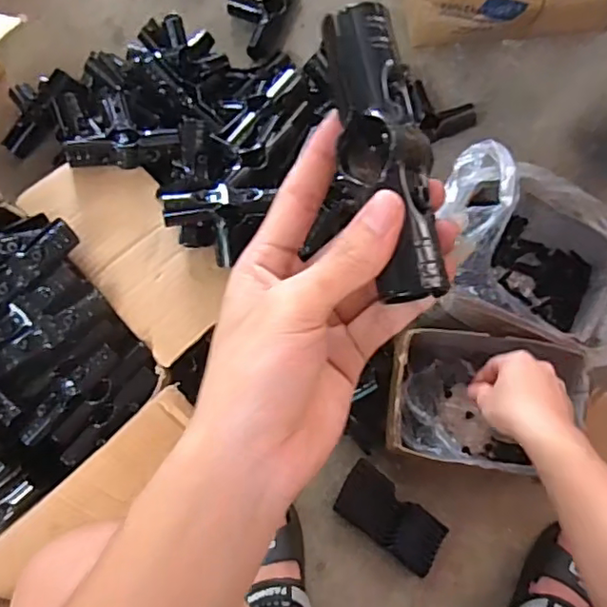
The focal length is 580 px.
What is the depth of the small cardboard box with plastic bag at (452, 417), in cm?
68.7
